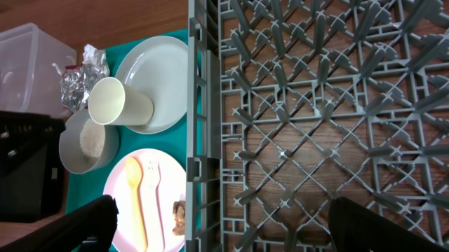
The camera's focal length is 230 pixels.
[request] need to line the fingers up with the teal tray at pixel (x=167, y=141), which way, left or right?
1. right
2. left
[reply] 2. left
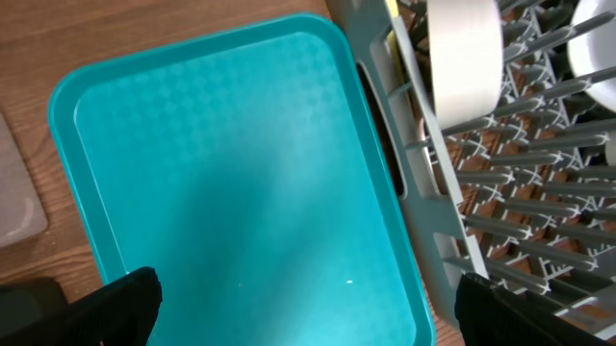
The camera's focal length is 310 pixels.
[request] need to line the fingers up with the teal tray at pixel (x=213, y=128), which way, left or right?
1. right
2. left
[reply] 2. left
